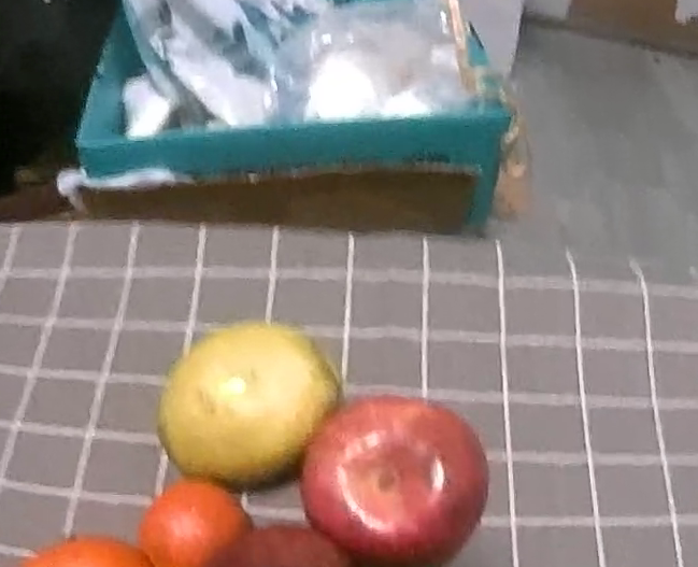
Estimate the distance between the camera and the point at column 203, row 354. Report lengths in cm. Just the number.
Answer:
27
Not the pixel distance, the real one: how far is the point at column 663, row 36 from the point at column 203, row 354? Report lengths in cm. Just the number.
Answer:
171
Estimate the distance between the camera and the point at column 266, row 355. Report lengths in cm. Just the number.
Answer:
26
Tell me the distance from the camera to the point at column 372, row 240. Report lengths in cm. Just the number.
Answer:
36
Please tell me the depth of the point at column 233, row 128 as seen from the camera. Report lengths in cm. Just the number.
Answer:
50
Tell me the distance from the camera to the point at column 561, row 5. Report lengths in cm. Just the number.
Answer:
153
Tell me the distance from the viewpoint to the point at column 455, row 529. Report lengths in cm. Just the number.
Answer:
23
